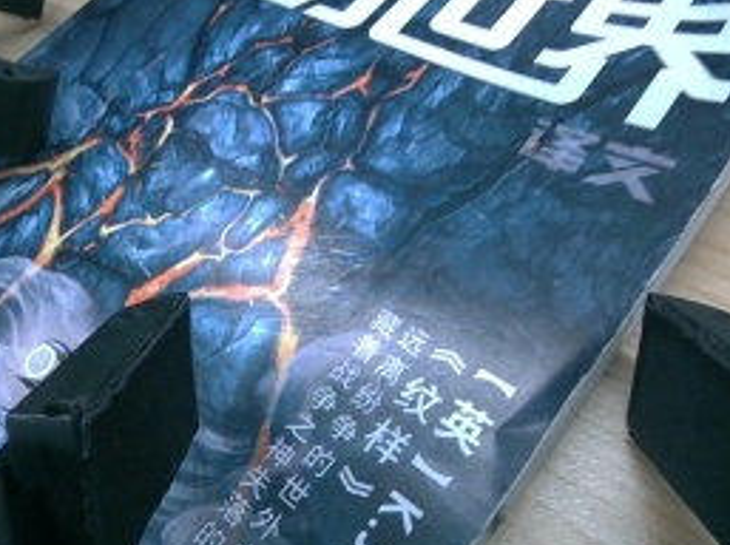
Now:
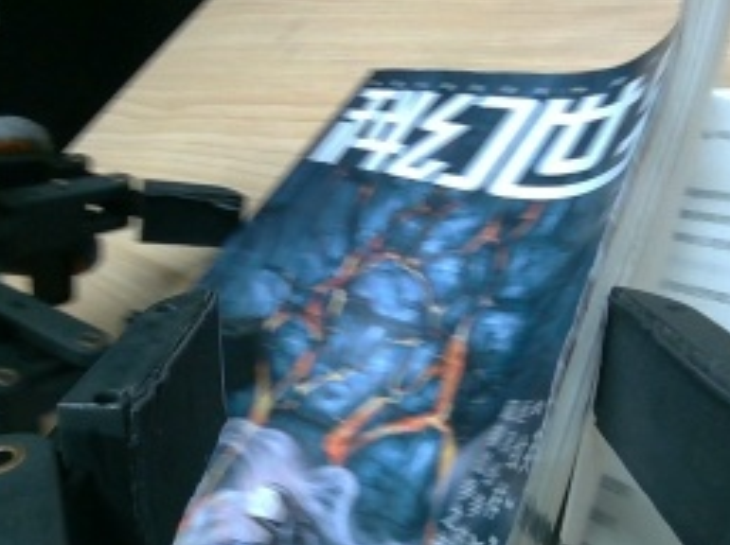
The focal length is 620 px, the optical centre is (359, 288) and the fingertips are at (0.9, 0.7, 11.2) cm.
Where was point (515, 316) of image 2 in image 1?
[385, 197]
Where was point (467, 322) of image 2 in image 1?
[319, 182]
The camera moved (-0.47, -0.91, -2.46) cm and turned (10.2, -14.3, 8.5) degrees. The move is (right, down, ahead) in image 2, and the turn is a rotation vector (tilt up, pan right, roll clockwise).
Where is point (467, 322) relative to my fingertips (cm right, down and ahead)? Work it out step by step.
Match in image 1: (319, 182)
Lens distortion: small
Without the rotation = (319, 182) rotated by (-10.2, 14.3, -8.5) degrees = (467, 288)
Disparity in y = 288 - 322 = -34 px
Pixels from centre = 288 - 288 = 0 px
Depth = (focal length * move down - pixels from centre * move ahead) / disparity = (620 * (-0.91) - 0 * (-2.46)) / (-34) = (-564.2 - 0) / (-34) = -564.2 / (-34) = 16.6 cm
Right of the camera = (x - centre x) * depth / focal length = (467 - 359) * 16.6 / 620 = 2.9 cm
Down from the camera = (y - centre y) * depth / focal length = (322 - 288) * 16.6 / 620 = 0.9 cm
Offset = (right, down, depth) - fingertips = (2.9, 0.9, 16.6) - (0.9, 0.7, 11.2) = (2.0, 0.2, 5.4) cm
Between the fingers? no
